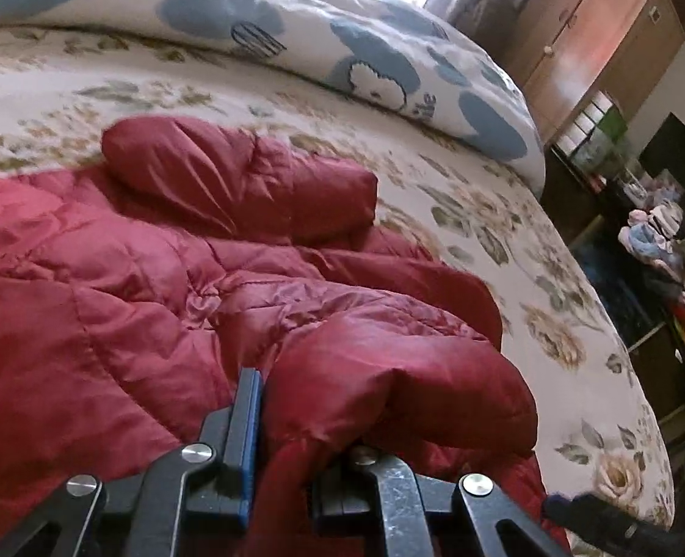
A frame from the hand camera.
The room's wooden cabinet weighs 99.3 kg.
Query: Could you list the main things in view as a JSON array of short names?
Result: ["red padded jacket", "floral bed sheet", "blue and white bedding", "black gripper jaws", "wooden cabinet", "pile of clutter"]
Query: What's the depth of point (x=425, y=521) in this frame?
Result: 0.059 m
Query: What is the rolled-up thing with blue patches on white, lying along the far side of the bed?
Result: It looks like a folded quilt or blanket with a blue and white pattern.
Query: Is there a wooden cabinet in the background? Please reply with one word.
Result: Yes
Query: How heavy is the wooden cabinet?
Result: 99.3 kg
